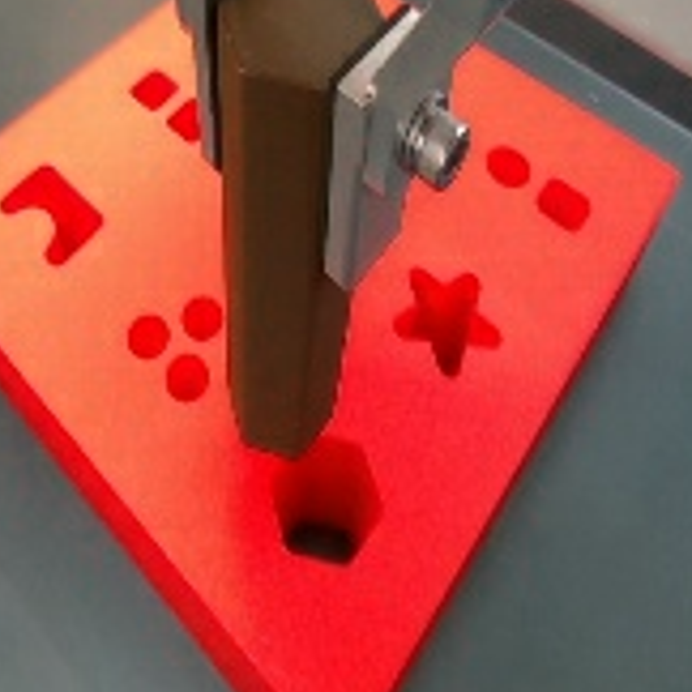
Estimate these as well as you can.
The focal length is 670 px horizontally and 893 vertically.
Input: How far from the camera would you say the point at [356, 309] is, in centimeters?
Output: 24.4 cm.
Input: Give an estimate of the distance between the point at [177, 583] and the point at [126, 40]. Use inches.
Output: 7.8 in.
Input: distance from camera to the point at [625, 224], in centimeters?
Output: 27.5 cm.
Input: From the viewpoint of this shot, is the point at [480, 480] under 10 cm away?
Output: No.
